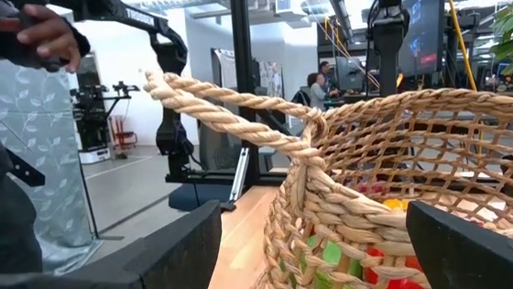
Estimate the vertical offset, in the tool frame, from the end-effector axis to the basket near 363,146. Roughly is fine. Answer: 0.06 m down
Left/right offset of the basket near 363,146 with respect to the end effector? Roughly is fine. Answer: 0.08 m to the right
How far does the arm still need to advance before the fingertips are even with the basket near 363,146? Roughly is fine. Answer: about 0.28 m
